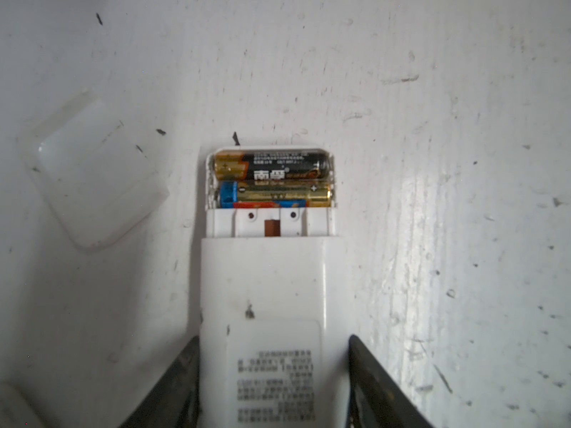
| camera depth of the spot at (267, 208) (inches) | 3.6 |
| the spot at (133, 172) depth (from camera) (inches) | 4.0 |
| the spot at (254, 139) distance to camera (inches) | 4.2 |
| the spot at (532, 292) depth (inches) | 4.1 |
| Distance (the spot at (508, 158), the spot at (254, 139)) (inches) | 4.4 |
